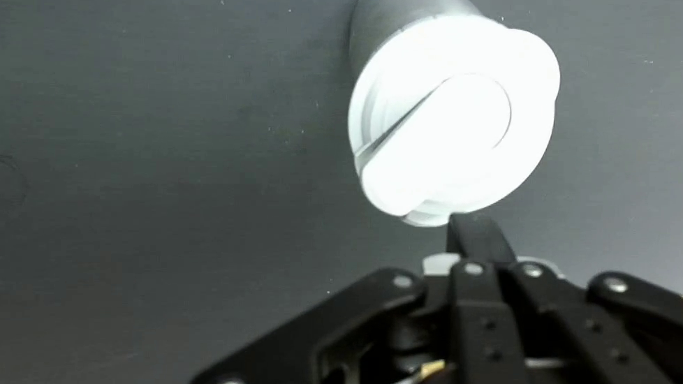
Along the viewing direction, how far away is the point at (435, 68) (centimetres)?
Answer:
Roughly 19.3 centimetres.
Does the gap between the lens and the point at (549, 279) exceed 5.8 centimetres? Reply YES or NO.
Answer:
YES.
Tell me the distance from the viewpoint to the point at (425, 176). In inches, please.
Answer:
Roughly 7.9 inches.
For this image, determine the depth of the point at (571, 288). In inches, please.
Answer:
Roughly 4.6 inches.
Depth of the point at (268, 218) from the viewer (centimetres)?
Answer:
Roughly 50.1 centimetres.
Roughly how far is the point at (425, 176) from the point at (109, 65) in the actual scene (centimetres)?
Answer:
Roughly 34.0 centimetres.
